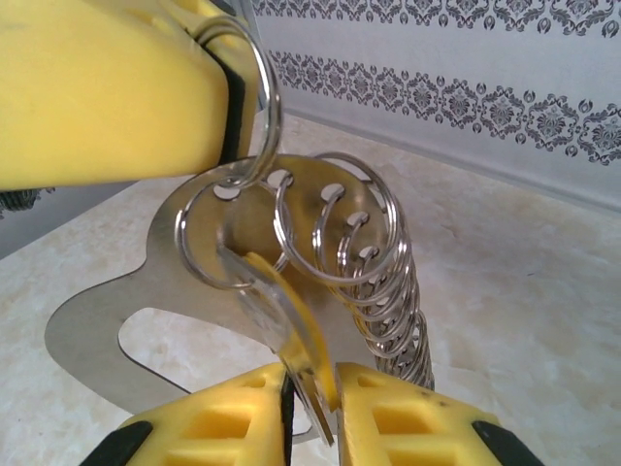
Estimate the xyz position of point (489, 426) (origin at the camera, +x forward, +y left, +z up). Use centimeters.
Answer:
(6.2, -2.9, -3.1)

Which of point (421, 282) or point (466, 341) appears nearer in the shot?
point (466, 341)

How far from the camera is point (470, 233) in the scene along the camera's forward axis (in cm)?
44.2

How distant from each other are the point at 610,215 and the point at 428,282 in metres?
0.224

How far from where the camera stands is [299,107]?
79.4cm

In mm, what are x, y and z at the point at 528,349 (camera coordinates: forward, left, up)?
(330, -190, -99)

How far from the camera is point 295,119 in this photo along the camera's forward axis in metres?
0.743

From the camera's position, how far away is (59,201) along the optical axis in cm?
65.4

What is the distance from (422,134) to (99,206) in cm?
55.2

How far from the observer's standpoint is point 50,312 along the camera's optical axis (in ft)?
1.581

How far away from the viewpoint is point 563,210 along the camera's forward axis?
1.442 ft

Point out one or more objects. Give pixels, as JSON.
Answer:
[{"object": "key", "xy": [281, 316]}, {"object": "keyring", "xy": [82, 330]}]

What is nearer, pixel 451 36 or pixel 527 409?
pixel 527 409

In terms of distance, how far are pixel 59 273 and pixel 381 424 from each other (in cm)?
59.5

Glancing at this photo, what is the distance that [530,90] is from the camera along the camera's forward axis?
44.5cm

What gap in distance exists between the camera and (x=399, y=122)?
61.9cm

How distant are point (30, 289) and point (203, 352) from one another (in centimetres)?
30.9

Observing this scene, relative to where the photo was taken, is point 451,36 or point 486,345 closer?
point 486,345
